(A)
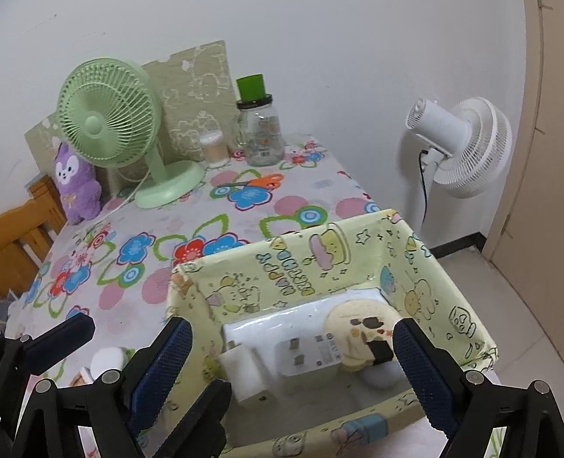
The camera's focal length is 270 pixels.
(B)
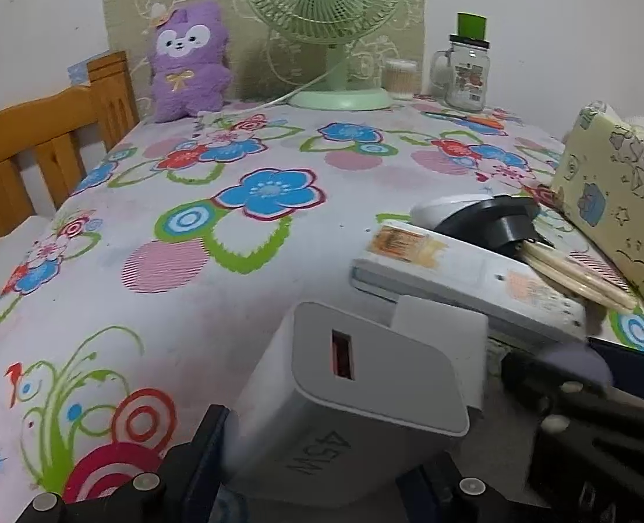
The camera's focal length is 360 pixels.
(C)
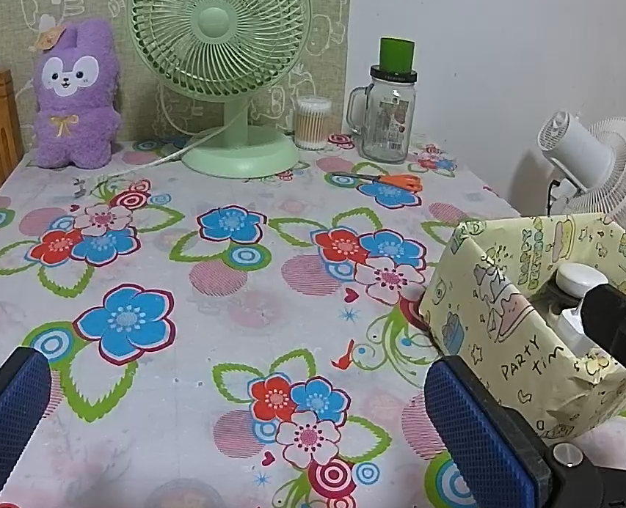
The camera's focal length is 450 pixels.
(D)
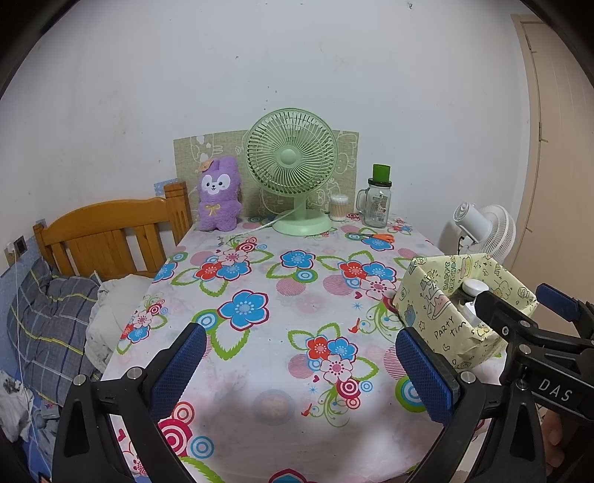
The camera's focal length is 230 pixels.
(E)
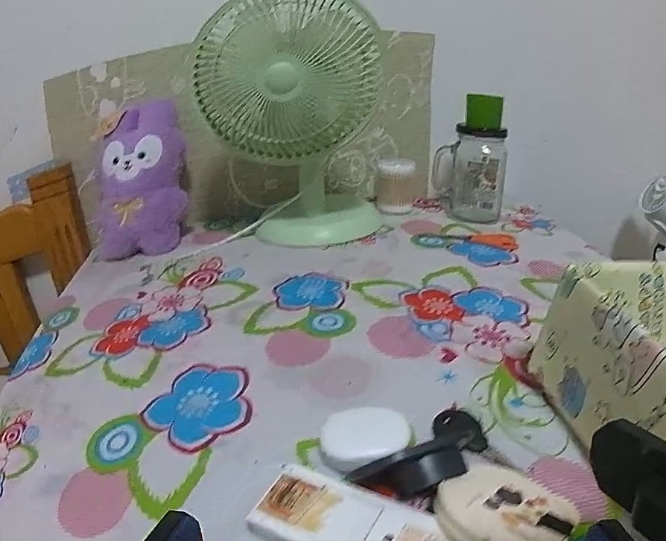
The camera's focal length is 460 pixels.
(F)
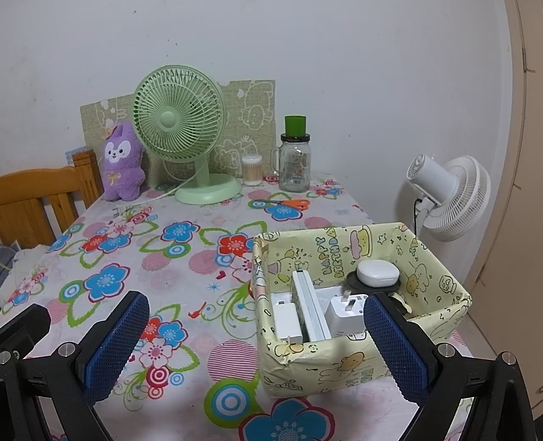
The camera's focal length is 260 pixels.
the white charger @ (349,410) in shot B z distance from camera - 6.1 centimeters
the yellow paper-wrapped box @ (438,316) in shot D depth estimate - 22.9 centimeters
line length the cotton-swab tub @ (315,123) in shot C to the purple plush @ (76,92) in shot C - 36.3 centimeters
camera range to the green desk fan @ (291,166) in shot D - 47.4 centimeters
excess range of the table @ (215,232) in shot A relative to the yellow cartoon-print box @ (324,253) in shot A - 17.7 centimeters
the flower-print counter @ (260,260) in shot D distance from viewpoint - 49.3 centimeters
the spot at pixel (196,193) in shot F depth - 60.6 centimeters
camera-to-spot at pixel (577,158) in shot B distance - 23.1 centimeters
